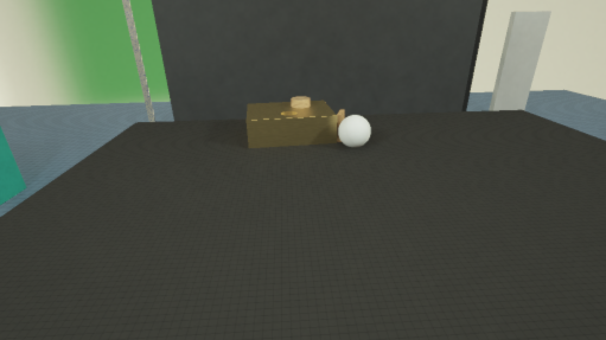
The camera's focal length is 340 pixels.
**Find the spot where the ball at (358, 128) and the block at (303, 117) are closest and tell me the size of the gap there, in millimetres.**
9

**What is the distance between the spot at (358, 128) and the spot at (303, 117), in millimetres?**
119

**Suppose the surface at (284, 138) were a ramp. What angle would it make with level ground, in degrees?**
90

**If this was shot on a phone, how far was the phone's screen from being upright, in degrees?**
24

